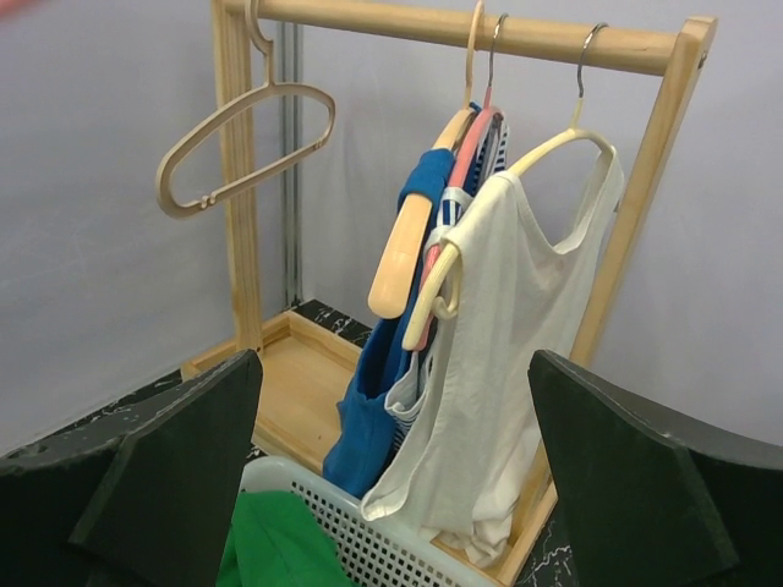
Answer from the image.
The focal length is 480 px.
Q: How close are the fingertips to the green fabric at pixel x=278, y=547, distance-wise in inches? Just the number.
A: 16.0
Q: How far must the jaws travel forward to reach the level of the white basket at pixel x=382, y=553 in inches? Just the number.
A: 1.5
Q: distance gripper fingertips→the blue cloth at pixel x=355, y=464 in inches? Just the number.
A: 15.3
Q: Which direction and how far sideways to align the fingertips with the white basket in inches? Just the number. Use signs: + is right.
A: -0.5
